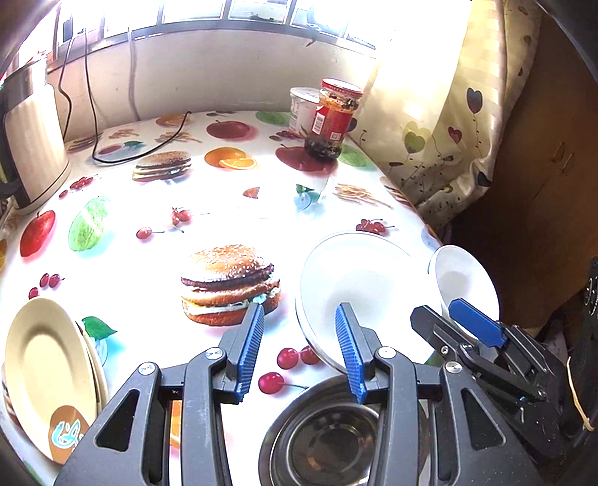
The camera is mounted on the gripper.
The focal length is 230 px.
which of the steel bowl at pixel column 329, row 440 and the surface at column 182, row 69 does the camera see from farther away the surface at column 182, row 69
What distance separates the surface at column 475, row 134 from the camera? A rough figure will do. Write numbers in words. fifteen inches
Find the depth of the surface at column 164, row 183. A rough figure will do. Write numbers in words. ten inches
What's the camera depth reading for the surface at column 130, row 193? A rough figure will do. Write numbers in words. nine inches
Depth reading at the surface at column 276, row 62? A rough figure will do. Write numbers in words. fifteen inches
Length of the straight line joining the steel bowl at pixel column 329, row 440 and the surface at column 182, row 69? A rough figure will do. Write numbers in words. twenty-five inches
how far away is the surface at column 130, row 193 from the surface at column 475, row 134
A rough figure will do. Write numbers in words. twenty-eight inches
